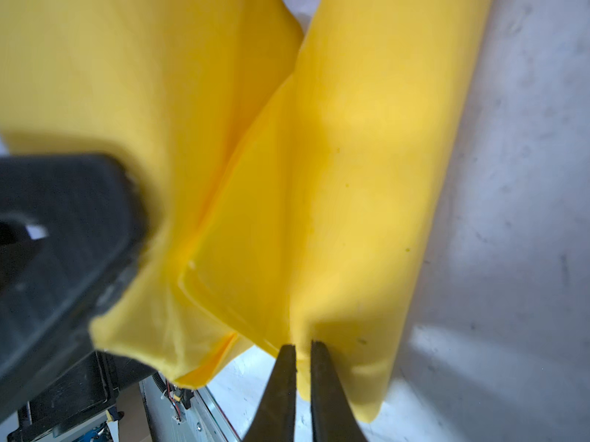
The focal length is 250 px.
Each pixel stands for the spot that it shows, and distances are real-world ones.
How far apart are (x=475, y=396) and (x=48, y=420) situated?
0.39m

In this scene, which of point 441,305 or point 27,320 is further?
point 441,305

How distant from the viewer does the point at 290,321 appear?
3.85 inches

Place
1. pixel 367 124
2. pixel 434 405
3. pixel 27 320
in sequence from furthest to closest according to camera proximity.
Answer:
pixel 434 405, pixel 367 124, pixel 27 320

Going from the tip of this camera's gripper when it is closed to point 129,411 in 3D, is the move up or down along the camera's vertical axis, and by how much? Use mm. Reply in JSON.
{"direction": "down", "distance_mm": 421}

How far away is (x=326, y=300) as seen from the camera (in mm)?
86

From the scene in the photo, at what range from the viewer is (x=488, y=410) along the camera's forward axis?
0.07m

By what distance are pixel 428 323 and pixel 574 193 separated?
0.05 m

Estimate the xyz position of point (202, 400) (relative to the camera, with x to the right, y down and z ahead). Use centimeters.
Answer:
(-10.6, 19.4, 29.3)

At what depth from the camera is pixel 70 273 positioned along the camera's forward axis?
0.04 m

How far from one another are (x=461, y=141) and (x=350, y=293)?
51 millimetres

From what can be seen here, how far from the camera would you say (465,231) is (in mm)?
67

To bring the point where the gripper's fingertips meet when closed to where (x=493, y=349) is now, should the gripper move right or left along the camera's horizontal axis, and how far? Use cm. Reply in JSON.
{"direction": "right", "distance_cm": 5.4}

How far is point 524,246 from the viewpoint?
59 mm

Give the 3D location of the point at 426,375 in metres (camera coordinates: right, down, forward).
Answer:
(0.045, 0.049, 0.085)

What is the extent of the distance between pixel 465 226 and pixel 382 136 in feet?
0.11

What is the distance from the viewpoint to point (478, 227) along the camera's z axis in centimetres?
6.5

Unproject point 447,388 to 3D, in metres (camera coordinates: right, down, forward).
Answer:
(0.050, 0.051, 0.080)

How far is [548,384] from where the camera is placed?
62 millimetres

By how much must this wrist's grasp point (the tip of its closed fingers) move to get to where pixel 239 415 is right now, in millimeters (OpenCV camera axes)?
(-47, 106, 120)

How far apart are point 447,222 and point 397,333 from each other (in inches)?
1.51

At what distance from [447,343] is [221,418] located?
0.857 ft

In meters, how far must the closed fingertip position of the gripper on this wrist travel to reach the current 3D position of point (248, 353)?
0.10

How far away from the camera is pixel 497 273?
6.4 centimetres

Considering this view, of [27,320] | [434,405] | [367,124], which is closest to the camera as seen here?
[27,320]

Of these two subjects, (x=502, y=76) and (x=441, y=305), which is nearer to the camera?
(x=502, y=76)

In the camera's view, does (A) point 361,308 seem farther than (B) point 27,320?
Yes
